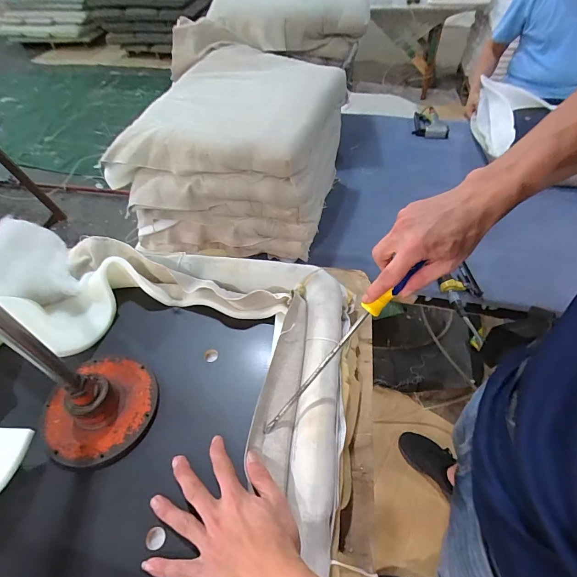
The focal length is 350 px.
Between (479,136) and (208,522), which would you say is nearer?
(208,522)

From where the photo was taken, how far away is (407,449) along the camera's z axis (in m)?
1.140

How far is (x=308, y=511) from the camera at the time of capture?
370mm

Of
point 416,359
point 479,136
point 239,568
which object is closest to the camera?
point 239,568

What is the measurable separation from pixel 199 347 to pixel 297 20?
100.9 centimetres

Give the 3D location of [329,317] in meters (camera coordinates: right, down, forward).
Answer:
(0.061, 0.043, 0.524)

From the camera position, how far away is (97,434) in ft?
1.442

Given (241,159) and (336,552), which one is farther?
(241,159)

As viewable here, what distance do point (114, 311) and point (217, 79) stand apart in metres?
0.789

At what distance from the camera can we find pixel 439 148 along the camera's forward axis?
4.677 feet

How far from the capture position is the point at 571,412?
26.9 centimetres

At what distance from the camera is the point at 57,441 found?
0.436m

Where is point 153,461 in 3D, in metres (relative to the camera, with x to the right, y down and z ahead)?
(-0.164, 0.210, 0.429)

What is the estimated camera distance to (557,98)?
1.510 m

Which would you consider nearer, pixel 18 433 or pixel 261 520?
pixel 261 520

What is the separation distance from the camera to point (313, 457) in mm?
405

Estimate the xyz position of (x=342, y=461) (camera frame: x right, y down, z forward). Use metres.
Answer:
(0.066, 0.211, 0.432)

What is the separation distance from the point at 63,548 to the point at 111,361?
8.40 inches

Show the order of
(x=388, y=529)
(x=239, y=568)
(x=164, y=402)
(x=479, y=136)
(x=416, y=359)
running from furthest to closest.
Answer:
(x=416, y=359)
(x=479, y=136)
(x=388, y=529)
(x=164, y=402)
(x=239, y=568)

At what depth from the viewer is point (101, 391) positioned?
43.8 cm

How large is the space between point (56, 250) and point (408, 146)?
51.96 inches

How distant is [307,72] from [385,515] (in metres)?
1.312

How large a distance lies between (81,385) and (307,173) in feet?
2.069
